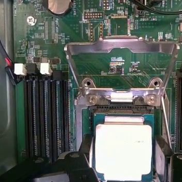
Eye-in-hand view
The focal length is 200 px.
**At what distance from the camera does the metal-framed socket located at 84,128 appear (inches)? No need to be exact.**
The photo places the metal-framed socket located at 84,128 at a depth of 7 in.

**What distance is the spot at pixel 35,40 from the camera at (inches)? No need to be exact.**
From the viewpoint of this photo, the spot at pixel 35,40 is 7 in away.

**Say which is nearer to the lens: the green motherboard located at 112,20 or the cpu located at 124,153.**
From the camera's viewpoint, the closer of the green motherboard located at 112,20 and the cpu located at 124,153 is the cpu.

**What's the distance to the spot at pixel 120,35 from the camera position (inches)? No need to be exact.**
Along the camera's viewing axis, the spot at pixel 120,35 is 6 in out.

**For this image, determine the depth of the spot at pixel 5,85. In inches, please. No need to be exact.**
The spot at pixel 5,85 has a depth from the camera of 7 in.

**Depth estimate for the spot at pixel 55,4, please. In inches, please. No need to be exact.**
The z-distance from the camera to the spot at pixel 55,4 is 6 in.

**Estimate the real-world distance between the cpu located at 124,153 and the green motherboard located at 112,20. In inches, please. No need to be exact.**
distance from the cpu located at 124,153 to the green motherboard located at 112,20 is roughly 4 in

